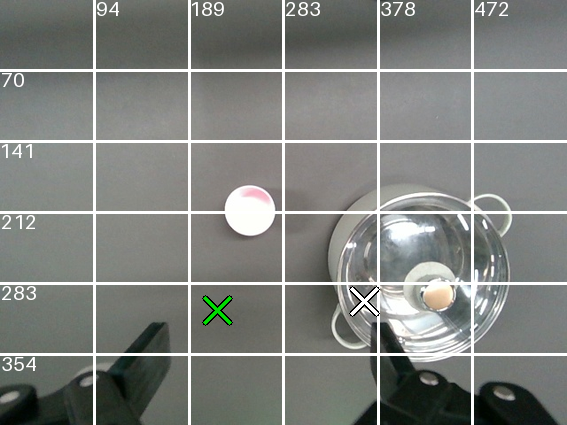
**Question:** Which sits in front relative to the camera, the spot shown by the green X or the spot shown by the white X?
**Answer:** The spot shown by the white X is the nearer one.

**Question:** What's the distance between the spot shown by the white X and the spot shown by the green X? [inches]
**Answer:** Straight line: 10.7 in.

